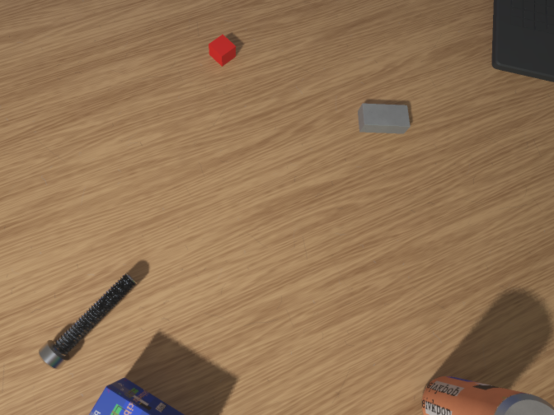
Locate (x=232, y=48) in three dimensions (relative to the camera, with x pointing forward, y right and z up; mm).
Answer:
(518, -67, 229)

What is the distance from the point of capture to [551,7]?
0.629 metres

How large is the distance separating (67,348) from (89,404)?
66 mm

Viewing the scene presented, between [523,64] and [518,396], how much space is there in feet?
1.595

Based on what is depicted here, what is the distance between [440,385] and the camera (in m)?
0.406

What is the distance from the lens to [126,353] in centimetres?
39.5

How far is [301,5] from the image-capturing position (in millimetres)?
587

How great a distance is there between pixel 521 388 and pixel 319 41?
526mm

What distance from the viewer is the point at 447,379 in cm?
41.5

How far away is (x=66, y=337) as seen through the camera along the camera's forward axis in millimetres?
371

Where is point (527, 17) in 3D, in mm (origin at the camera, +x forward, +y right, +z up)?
(615, 392, 302)

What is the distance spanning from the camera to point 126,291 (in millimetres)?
401

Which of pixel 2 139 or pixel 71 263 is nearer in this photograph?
pixel 71 263

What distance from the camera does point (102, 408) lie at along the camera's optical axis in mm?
322

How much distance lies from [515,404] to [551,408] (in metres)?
0.030
